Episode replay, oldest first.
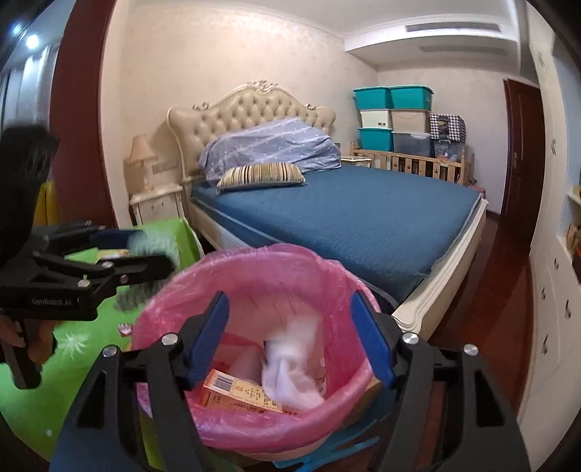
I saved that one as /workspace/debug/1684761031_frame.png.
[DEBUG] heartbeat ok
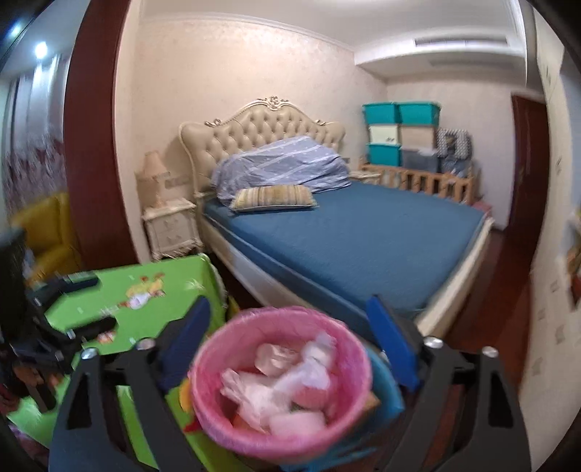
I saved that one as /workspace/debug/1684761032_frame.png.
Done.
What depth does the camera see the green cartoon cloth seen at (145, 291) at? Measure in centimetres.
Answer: Estimated at 45.2 cm.
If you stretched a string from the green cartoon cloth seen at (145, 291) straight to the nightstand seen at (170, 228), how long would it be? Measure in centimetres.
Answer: My estimate is 140.8 cm.
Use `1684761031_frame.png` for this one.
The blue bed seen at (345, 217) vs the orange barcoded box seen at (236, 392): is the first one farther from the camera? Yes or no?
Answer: yes
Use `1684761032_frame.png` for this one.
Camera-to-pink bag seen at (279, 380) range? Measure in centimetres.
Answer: Depth: 28.1 cm.
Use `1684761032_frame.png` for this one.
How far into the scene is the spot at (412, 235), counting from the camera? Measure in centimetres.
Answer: The depth is 96.8 cm.
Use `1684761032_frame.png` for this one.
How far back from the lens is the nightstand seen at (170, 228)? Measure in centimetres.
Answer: It's 168.4 cm away.
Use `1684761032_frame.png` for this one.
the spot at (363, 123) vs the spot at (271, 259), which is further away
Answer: The spot at (363, 123) lies farther out.
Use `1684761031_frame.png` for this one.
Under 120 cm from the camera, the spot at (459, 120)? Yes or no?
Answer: no
